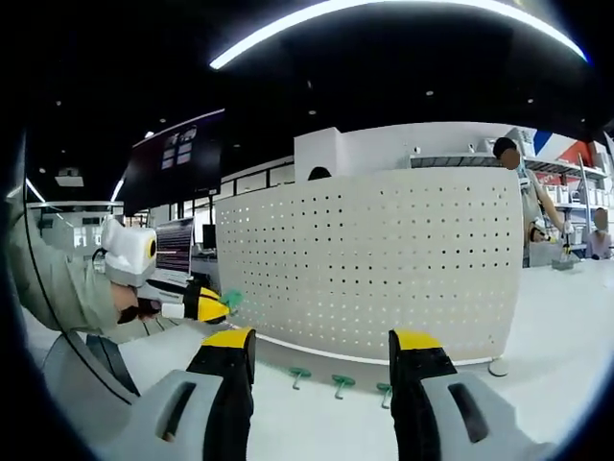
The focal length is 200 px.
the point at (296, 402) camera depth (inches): 9.7
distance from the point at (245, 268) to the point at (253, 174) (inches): 171.3
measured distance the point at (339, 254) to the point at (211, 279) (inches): 98.5
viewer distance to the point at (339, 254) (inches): 14.6
